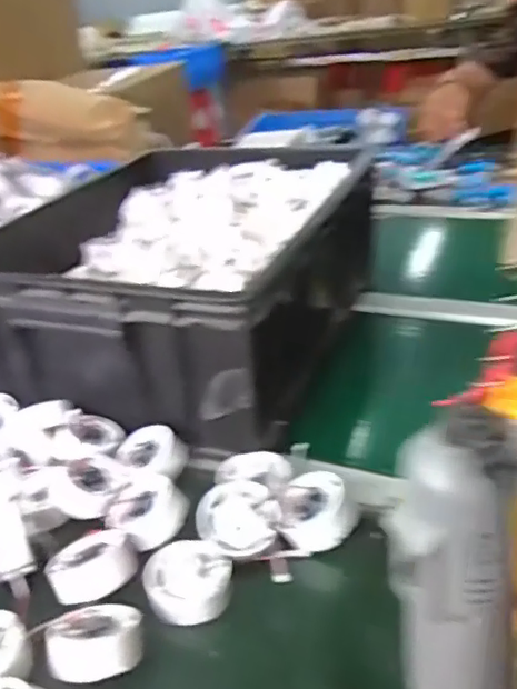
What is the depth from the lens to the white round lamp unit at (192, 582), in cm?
46.2
